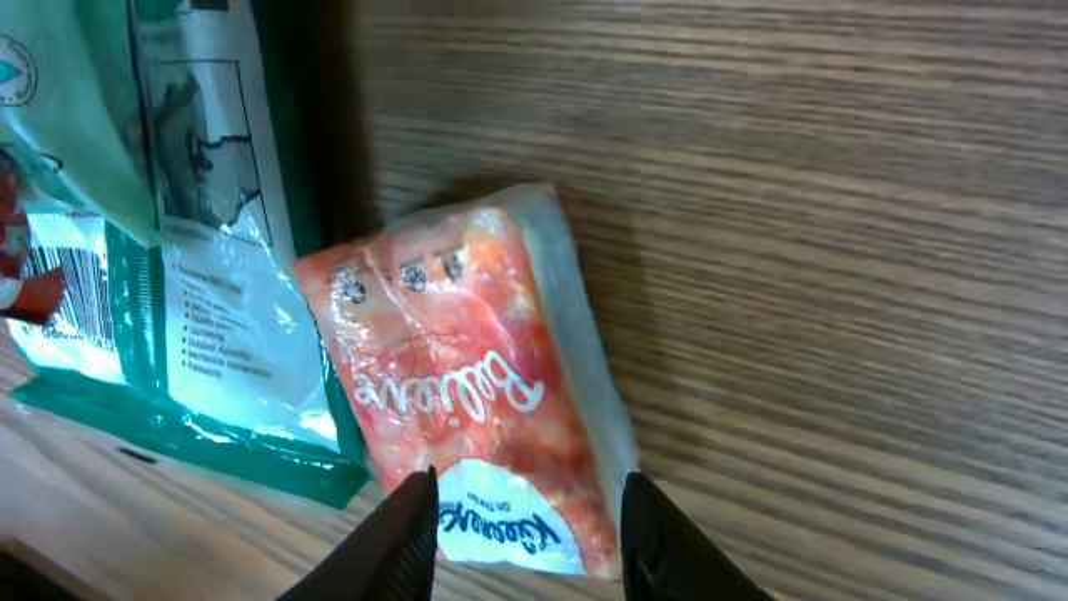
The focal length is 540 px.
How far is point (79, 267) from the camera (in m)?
0.161
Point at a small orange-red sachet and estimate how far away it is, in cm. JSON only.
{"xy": [461, 393], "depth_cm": 10.0}
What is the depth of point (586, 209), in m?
0.107
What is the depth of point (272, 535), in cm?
19.4
